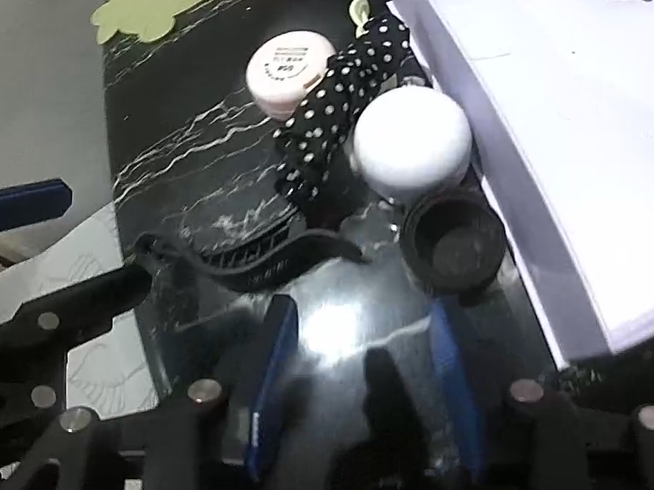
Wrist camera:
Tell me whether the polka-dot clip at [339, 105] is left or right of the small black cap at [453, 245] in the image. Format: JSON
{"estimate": "left"}

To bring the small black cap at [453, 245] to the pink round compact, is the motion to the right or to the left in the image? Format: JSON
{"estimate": "left"}

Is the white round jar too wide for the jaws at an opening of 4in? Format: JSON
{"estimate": false}

